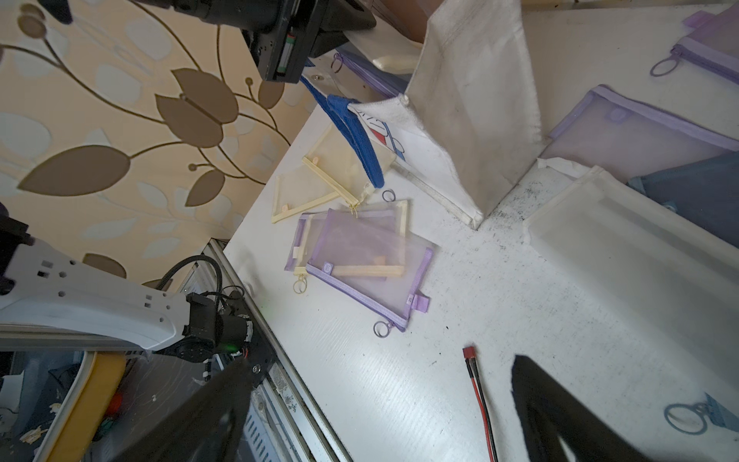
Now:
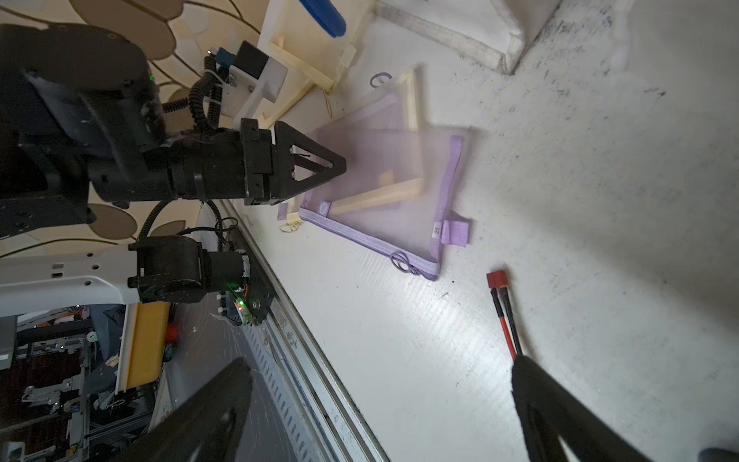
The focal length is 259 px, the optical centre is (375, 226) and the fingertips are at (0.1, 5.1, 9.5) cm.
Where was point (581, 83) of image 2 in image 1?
[511, 245]
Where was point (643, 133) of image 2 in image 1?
[539, 277]
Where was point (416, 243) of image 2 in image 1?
[394, 305]
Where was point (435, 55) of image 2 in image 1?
[430, 204]
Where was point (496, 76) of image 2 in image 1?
[468, 228]
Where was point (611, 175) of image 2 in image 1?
[527, 296]
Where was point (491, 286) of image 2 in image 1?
[465, 356]
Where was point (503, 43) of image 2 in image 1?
[472, 213]
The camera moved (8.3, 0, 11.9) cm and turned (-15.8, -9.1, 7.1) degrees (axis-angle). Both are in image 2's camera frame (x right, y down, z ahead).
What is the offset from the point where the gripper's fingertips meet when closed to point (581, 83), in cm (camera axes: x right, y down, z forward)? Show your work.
In image 1: (511, 245)
Lens distortion: small, but non-square pixels can throw off triangulation
Depth by eye ≈ 17.3 cm
Right of the camera ≈ 13.8 cm
Down from the camera ≈ -8.9 cm
Offset = (right, down, depth) - fingertips = (13.8, -8.9, 17.3) - (0.1, 5.1, 9.5) = (13.7, -14.0, 7.8) cm
Between the fingers? no
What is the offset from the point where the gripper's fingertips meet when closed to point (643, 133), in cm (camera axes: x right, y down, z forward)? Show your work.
In image 1: (539, 277)
Lens distortion: small, but non-square pixels can throw off triangulation
Depth by eye ≈ 15.3 cm
Right of the camera ≈ 15.9 cm
Down from the camera ≈ -5.1 cm
Offset = (right, down, depth) - fingertips = (15.9, -5.1, 15.3) - (0.1, 5.1, 9.5) = (15.8, -10.2, 5.8) cm
Between the fingers? no
